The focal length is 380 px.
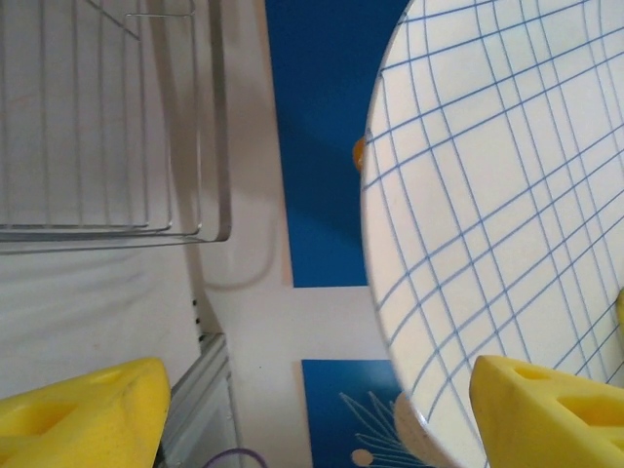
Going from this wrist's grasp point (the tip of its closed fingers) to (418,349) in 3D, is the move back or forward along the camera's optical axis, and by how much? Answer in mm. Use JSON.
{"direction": "forward", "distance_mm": 42}

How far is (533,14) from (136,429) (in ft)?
0.71

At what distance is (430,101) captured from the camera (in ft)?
0.46

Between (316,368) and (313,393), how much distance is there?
0.160ft

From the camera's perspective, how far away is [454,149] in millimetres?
150

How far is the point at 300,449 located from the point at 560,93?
0.67 m

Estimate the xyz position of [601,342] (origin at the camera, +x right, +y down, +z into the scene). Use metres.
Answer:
(0.147, 0.056, 0.193)

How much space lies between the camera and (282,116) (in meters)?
0.53

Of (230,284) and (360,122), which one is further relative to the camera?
(230,284)

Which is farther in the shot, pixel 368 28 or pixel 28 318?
pixel 368 28

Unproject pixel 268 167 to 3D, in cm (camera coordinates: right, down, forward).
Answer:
(-6.3, -9.5, 55.2)

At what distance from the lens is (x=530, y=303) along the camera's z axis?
17.0 centimetres

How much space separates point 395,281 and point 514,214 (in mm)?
75

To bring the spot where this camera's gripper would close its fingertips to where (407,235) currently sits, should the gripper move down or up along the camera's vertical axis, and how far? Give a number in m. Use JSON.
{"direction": "up", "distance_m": 0.034}

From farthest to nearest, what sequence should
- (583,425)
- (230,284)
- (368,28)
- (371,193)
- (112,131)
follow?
1. (230,284)
2. (368,28)
3. (112,131)
4. (371,193)
5. (583,425)

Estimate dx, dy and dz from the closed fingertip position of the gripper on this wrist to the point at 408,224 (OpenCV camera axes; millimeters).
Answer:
(32, -38, 42)

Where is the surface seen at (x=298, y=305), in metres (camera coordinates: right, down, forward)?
(-0.021, 0.112, 0.598)

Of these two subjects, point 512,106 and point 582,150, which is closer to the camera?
point 512,106

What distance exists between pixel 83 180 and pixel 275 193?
26.5 cm

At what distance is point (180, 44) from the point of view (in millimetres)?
527

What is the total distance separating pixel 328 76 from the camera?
511mm

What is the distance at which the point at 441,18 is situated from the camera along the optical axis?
0.14m

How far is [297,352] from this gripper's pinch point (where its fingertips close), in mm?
548

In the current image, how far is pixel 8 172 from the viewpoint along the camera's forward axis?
0.28m

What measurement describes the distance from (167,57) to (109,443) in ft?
1.81

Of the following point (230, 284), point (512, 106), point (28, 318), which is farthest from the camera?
point (230, 284)

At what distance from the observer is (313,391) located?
631 millimetres
